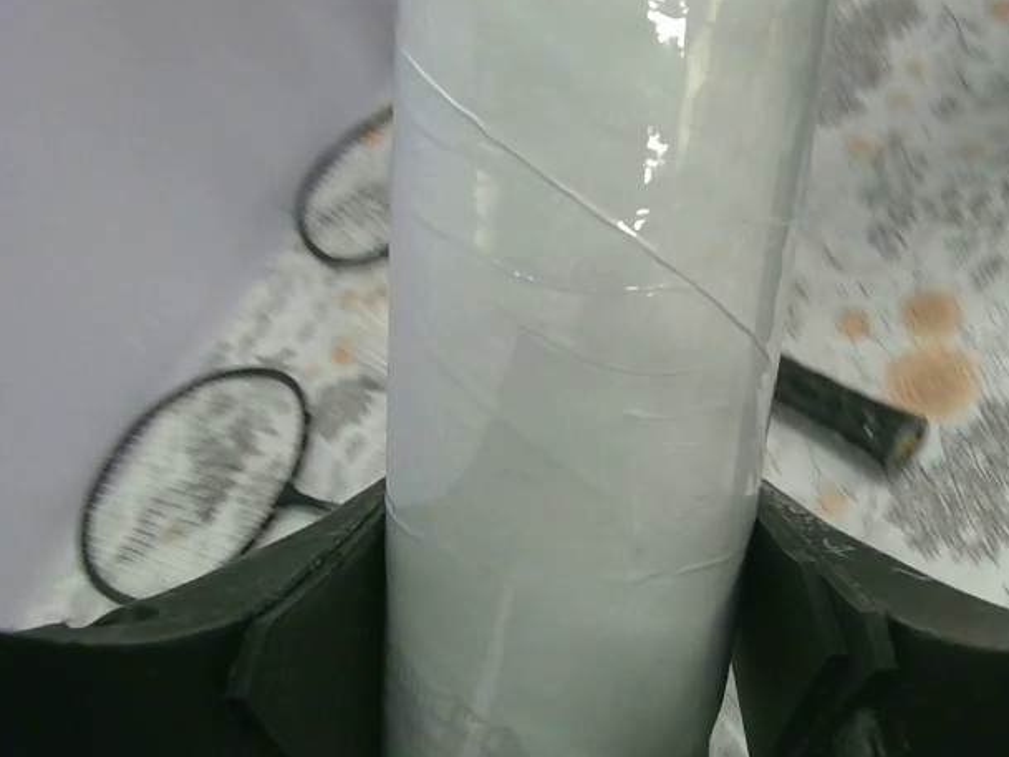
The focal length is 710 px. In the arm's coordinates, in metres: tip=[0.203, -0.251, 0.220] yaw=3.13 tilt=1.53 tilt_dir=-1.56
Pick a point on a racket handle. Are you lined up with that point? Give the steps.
Racket handle: at (873, 426)
Where the gripper would land if lowered straight down: (783, 713)
Gap right in the picture ≈ 0.066 m
Gap up in the picture ≈ 0.110 m
Picture right, in the arm's axes = (cos(yaw), sin(yaw)) = (cos(3.13), sin(3.13)) = (-1.000, 0.012)
Picture up, in the arm's axes = (-sin(yaw), cos(yaw)) = (-0.012, -1.000)
Move = gap right · picture right + gap up · picture up = 0.066 · (-1.000, 0.012) + 0.110 · (-0.012, -1.000) = (-0.067, -0.109) m
Target = tip + move = (0.203, -0.251) + (-0.067, -0.109) = (0.136, -0.360) m
Length of the move = √((-0.067)² + (-0.109)²) = 0.128 m
Lined up (within 0.02 m)? 0.128 ≥ 0.02, so no
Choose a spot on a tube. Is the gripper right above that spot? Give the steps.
Tube: at (605, 108)
Where the gripper would land if lowered straight down: (783, 713)
Gap right in the picture ≈ 0.040 m, ignoring height (the point only appears left of the landing spot because of the viewpoint)
Gap up in the picture ≈ -0.003 m
Picture right, in the arm's axes = (cos(yaw), sin(yaw)) = (cos(3.13), sin(3.13)) = (-1.000, 0.012)
Picture up, in the arm's axes = (-sin(yaw), cos(yaw)) = (-0.012, -1.000)
Move = gap right · picture right + gap up · picture up = 0.040 · (-1.000, 0.012) + (-0.003) · (-0.012, -1.000) = (-0.040, 0.003) m
Target = tip + move = (0.203, -0.251) + (-0.040, 0.003) = (0.163, -0.248) m
Length of the move = √((-0.040)² + 0.003²) = 0.040 m
Lined up (within 0.02 m)? 0.040 ≥ 0.02, so no
